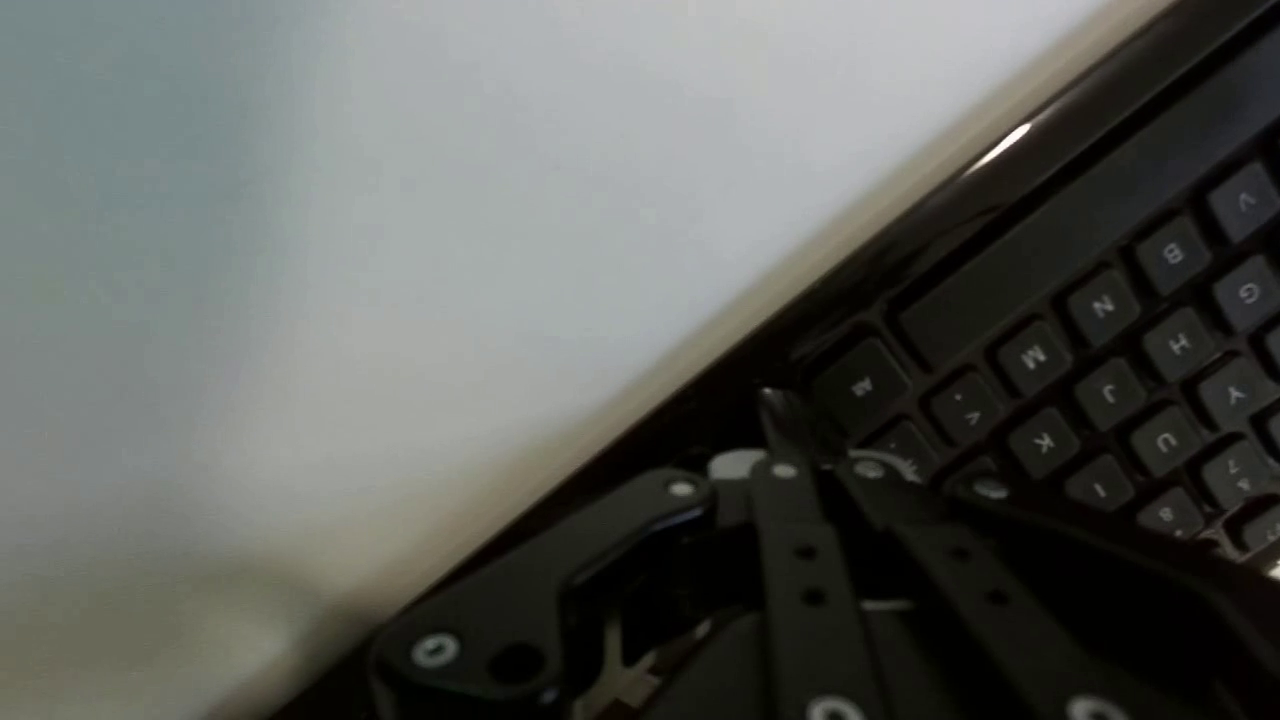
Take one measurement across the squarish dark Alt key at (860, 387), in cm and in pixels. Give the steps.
Actual span ≈ 1.6 cm
Edge pixels: (838, 360), (880, 410)
Apparent span = sqrt((880 - 838)^2 + (410 - 360)^2) = 65 px
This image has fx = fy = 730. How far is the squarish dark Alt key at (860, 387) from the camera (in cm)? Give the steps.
Distance = focal length * actual span / apparent span = 730 * 1.6 / 65 = 18.0 cm
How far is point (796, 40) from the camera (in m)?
0.160
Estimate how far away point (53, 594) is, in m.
0.176
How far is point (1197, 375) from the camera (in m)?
0.176
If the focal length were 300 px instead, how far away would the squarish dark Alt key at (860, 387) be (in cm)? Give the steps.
Distance = focal length * actual span / apparent span = 300 * 1.6 / 65 = 7.4 cm
